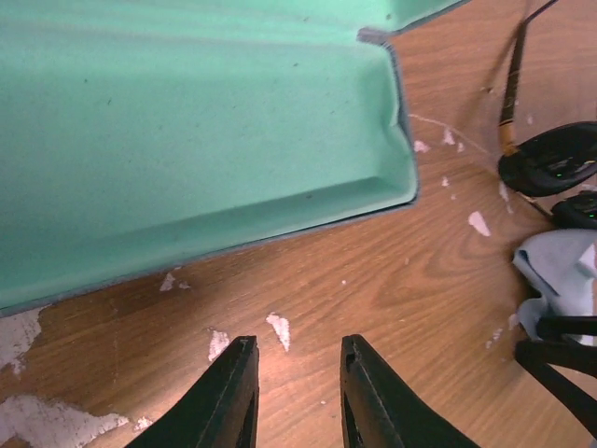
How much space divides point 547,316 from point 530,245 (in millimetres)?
48

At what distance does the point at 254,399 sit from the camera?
0.100 m

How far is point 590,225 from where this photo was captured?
0.802 ft

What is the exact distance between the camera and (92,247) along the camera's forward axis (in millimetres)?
98

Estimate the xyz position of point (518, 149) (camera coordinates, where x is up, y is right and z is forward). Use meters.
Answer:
(0.041, 0.117, 0.192)

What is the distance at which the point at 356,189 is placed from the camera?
0.475 ft

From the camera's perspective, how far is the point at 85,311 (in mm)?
98

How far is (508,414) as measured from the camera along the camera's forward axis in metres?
0.217

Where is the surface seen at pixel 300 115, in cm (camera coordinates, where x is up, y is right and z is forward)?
(4.3, 0.1, 13.8)

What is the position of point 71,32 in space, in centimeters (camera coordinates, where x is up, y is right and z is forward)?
(5.2, -6.1, 9.7)

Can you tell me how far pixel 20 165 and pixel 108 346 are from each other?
52 mm

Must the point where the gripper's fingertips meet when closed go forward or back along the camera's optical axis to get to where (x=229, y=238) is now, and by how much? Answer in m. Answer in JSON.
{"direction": "forward", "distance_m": 0.018}

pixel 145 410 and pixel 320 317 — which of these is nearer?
pixel 145 410

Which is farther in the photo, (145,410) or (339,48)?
(339,48)

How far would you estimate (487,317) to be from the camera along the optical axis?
0.207 metres

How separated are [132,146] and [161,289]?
43 millimetres

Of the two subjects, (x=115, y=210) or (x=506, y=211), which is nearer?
(x=115, y=210)

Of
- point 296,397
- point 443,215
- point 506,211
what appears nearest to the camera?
point 296,397

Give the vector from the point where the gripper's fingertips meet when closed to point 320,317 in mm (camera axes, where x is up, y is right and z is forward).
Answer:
(0, 8, 46)

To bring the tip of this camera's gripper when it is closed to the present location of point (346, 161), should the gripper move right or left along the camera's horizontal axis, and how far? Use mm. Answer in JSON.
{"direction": "right", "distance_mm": 19}

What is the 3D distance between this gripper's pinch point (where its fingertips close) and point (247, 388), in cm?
1.5

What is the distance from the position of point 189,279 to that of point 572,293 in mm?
246

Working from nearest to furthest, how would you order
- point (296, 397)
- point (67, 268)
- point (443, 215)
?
point (67, 268)
point (296, 397)
point (443, 215)

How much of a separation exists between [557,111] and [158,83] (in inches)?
11.33

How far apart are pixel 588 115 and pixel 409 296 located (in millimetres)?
264

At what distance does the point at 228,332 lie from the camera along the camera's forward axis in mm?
120

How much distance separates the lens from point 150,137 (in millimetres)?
108
